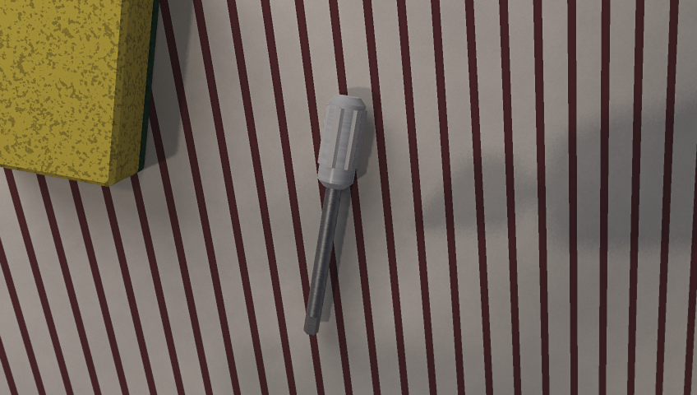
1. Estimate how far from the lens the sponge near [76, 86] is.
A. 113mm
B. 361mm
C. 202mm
C. 202mm
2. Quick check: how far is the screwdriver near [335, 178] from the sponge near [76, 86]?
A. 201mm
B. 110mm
B. 110mm
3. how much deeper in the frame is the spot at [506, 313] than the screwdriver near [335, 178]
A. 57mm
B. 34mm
B. 34mm
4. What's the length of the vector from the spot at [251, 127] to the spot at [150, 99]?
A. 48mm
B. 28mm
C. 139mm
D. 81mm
A. 48mm
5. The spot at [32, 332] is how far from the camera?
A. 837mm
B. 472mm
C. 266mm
C. 266mm
